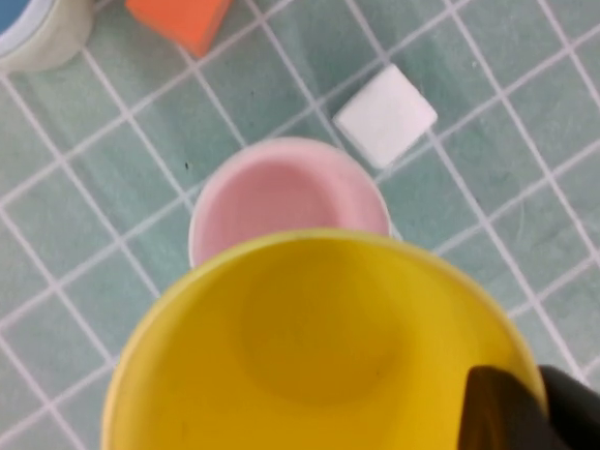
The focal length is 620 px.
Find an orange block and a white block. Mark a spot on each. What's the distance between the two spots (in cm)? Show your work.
Orange block: pixel (184, 11), depth ≈ 28.9 cm
White block: pixel (387, 117), depth ≈ 30.5 cm
Gap across the image ≈ 10.7 cm
Depth gap = 30.5 − 28.9 = 1.6 cm
Distance = √(gap across the image² + depth gap²) = √(10.7² + 1.6²) = 10.8 cm
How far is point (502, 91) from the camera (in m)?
0.34
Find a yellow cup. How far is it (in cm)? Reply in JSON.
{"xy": [353, 371], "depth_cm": 16.4}
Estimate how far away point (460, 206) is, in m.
0.34
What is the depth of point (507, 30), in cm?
33.3
